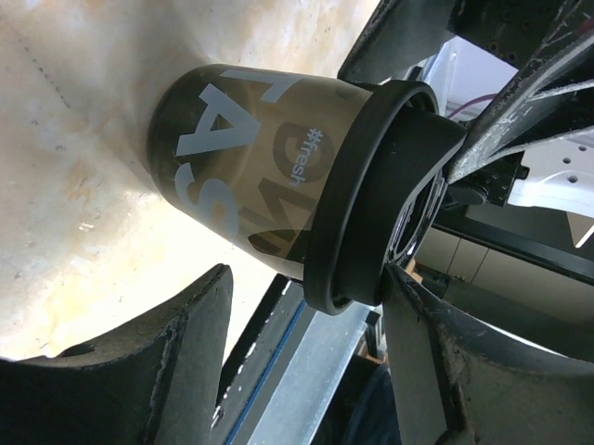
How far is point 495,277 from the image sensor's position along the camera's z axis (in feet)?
14.079

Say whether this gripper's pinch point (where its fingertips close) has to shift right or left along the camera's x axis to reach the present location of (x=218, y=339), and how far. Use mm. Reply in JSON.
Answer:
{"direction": "left", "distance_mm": 27}

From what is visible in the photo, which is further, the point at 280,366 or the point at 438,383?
the point at 280,366

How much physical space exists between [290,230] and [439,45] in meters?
0.130

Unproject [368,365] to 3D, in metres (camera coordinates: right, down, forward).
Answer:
(0.197, 0.397, 1.105)

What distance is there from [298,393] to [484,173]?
369mm

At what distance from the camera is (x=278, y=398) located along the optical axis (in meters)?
0.466

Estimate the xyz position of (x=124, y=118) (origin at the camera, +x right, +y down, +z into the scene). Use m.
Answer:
(-0.064, -0.039, 0.150)

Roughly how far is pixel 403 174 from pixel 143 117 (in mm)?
104

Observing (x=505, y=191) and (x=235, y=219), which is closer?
(x=235, y=219)

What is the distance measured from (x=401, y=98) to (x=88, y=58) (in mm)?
100

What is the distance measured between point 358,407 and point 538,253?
11.873ft

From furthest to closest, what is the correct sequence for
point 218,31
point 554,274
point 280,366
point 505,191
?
point 554,274 → point 280,366 → point 505,191 → point 218,31

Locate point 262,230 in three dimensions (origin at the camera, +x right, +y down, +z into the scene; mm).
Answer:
(-11, 3, 130)

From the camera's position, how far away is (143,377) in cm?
6.9

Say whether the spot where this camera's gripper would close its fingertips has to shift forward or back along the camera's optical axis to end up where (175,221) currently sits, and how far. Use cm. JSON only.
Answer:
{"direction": "forward", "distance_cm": 4.9}

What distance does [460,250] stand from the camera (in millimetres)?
4265

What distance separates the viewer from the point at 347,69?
0.158m

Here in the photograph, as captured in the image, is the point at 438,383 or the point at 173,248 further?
the point at 173,248

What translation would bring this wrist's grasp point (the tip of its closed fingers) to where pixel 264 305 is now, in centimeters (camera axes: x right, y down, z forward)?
(-3.0, 5.3, 20.0)

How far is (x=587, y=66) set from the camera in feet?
0.453

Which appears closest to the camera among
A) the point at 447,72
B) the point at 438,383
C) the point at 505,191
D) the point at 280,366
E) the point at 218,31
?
the point at 438,383

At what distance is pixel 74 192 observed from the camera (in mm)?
142

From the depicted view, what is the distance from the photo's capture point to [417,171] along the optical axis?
113mm

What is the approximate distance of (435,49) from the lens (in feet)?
0.623

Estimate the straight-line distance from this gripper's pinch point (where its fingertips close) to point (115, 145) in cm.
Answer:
8.5

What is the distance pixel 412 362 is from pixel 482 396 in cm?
4.0
